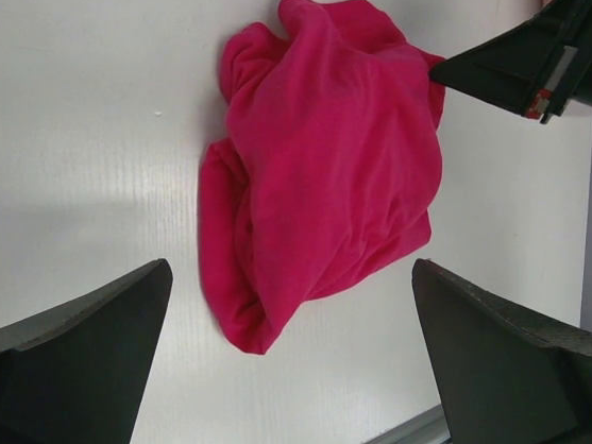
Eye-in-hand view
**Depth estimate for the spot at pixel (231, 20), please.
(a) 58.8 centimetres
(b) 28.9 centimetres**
(b)

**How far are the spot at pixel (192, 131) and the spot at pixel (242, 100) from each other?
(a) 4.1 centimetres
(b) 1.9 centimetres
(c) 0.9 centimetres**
(a)

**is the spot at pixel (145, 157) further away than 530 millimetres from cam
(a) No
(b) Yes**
(a)

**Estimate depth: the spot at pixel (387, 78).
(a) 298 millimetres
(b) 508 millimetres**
(a)

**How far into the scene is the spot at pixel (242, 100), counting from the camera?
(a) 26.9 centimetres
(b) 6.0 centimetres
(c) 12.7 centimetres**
(a)

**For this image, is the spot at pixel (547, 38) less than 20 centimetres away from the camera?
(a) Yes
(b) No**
(b)

